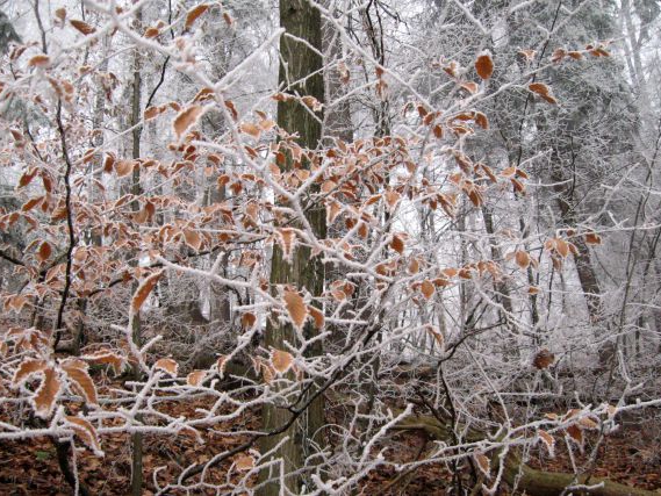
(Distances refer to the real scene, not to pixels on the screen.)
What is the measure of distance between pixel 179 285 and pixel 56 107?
451 cm

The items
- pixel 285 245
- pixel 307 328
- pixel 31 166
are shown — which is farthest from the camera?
pixel 307 328

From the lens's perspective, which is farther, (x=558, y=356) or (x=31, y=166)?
(x=558, y=356)

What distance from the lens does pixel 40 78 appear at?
112 centimetres

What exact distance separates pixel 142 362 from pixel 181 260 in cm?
118

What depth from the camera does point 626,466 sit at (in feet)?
21.1

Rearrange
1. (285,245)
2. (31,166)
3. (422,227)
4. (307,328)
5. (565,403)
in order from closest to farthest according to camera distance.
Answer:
1. (285,245)
2. (31,166)
3. (307,328)
4. (422,227)
5. (565,403)

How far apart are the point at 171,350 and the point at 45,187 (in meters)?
4.36

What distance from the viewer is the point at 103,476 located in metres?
4.26

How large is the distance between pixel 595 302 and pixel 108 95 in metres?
5.08

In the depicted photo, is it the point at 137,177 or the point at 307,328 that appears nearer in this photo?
the point at 307,328

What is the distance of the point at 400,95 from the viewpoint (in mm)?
3963

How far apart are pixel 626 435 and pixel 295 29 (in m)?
7.21

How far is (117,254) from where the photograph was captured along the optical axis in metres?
3.72

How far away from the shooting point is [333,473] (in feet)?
7.70

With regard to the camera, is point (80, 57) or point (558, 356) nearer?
point (80, 57)

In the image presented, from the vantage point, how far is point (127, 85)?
4.12m

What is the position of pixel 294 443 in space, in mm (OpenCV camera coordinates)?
(-191, 1034, 2629)

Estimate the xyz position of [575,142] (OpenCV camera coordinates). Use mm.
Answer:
(4347, -1876, 8852)

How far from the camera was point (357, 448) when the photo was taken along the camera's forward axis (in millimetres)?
2670

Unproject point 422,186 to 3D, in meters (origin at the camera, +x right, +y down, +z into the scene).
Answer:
(0.41, -0.28, 2.23)

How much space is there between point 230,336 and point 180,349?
0.61m

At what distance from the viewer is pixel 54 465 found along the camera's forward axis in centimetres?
417
